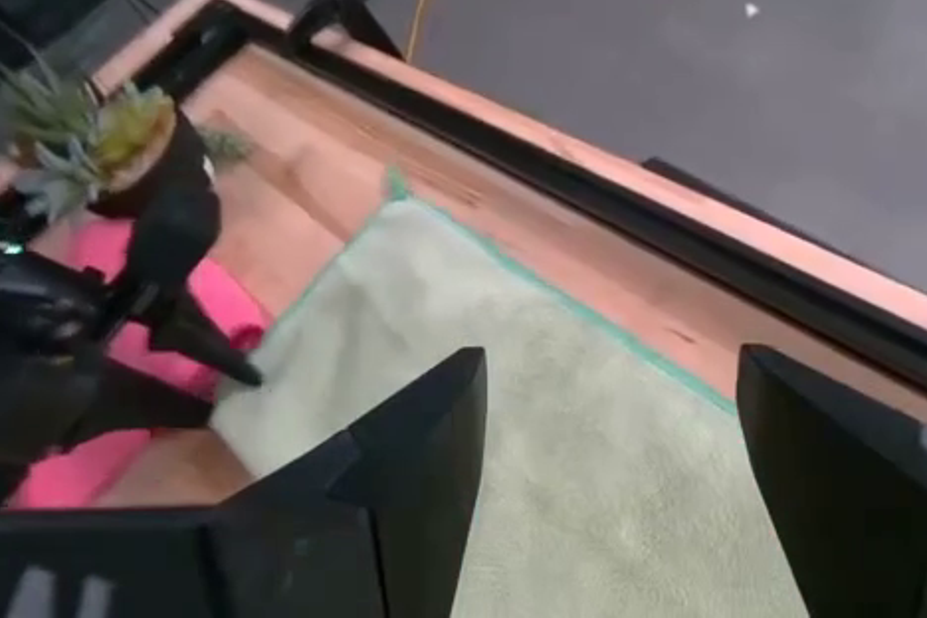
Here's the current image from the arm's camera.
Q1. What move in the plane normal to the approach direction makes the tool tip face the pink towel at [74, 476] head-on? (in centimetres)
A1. Adjust 31 cm left and 21 cm down.

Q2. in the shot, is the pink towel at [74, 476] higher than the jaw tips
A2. No.

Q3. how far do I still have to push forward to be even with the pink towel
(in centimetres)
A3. 23 cm along the approach axis.

